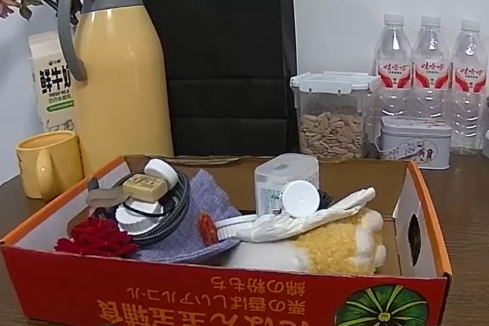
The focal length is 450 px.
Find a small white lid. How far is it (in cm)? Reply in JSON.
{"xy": [301, 198], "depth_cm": 32.4}
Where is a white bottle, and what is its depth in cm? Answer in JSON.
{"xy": [430, 58], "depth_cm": 65.7}
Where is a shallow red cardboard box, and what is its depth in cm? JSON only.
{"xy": [335, 316], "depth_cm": 27.1}
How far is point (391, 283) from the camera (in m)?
0.254
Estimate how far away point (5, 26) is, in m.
0.792
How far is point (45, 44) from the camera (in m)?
0.630
